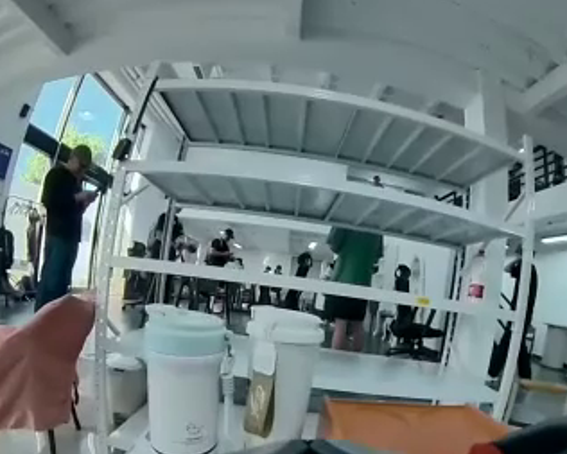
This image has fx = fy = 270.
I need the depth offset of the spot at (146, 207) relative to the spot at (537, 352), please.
3.07 meters
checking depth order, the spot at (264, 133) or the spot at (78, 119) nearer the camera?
The spot at (264, 133)
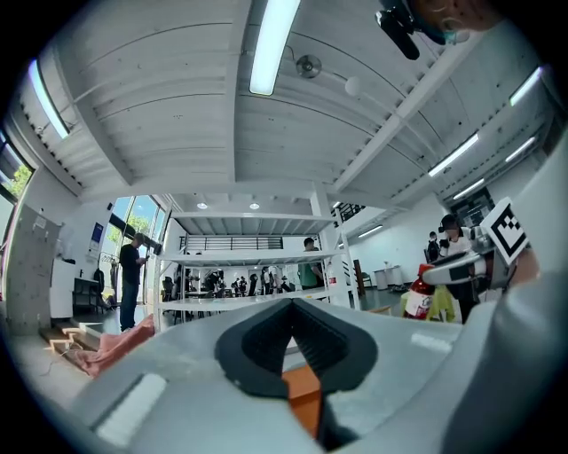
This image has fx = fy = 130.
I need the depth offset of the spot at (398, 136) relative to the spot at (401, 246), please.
-2.26 meters
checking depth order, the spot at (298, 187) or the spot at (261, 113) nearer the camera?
The spot at (261, 113)
